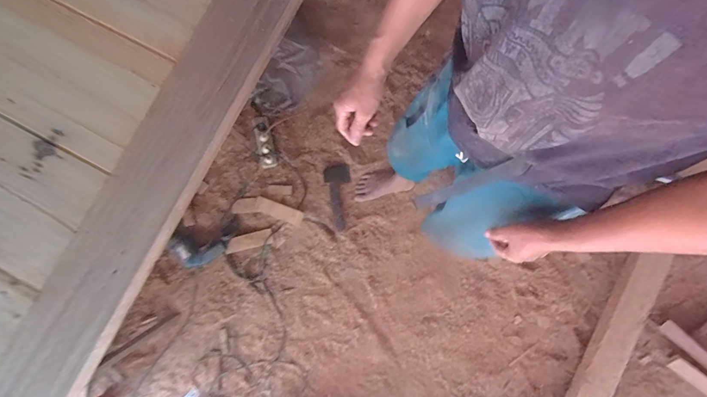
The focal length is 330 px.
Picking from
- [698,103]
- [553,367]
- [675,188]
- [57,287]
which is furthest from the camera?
[553,367]

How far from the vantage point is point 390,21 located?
47.7 cm

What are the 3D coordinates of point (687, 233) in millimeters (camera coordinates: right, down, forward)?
(327, 34, 320)

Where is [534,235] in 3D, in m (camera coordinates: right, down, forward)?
(0.277, 0.057, 0.499)

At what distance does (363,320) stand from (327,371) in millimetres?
223

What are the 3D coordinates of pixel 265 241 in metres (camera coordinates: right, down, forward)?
(-0.341, 0.169, 1.267)

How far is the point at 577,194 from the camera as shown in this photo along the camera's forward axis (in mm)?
445

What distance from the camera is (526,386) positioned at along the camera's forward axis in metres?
1.221

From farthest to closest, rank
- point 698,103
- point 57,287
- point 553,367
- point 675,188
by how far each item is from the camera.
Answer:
point 553,367
point 57,287
point 675,188
point 698,103

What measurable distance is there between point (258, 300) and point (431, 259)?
2.231 feet

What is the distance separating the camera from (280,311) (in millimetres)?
1233

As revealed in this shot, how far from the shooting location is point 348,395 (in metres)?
1.173

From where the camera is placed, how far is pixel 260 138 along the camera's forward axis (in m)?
1.253

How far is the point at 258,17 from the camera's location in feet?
1.663

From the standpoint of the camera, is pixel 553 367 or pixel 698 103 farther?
pixel 553 367

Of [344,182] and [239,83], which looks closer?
[239,83]

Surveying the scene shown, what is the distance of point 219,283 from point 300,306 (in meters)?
0.323

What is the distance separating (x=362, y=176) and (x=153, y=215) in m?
0.896

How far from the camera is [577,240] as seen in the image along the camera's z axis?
1.418ft

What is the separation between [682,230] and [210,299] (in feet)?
4.298

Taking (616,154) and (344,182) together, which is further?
(344,182)

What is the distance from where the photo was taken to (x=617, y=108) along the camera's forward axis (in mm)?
226

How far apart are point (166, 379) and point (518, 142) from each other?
1368mm
